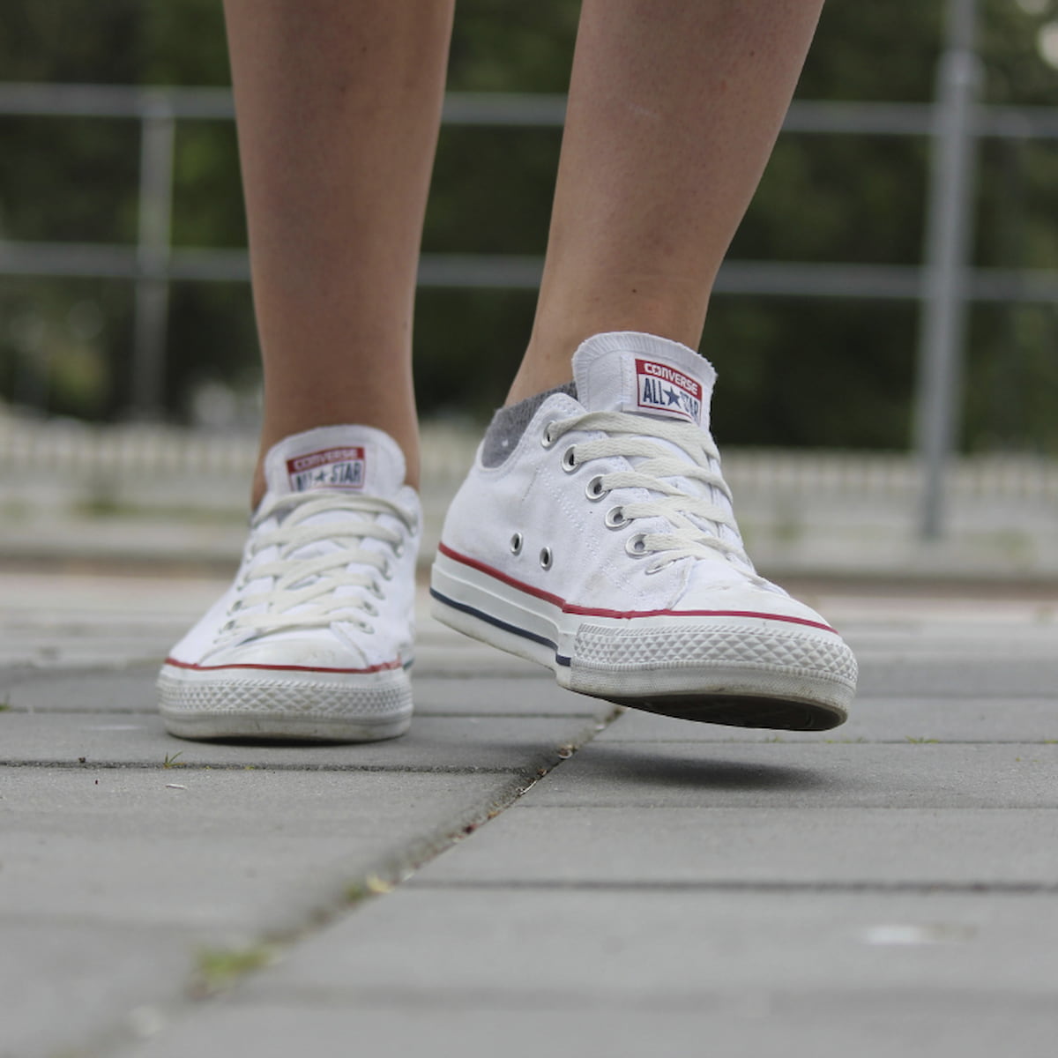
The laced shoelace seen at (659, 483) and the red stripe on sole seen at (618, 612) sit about 6.6 cm from each other.
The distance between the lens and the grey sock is 117.6 cm.
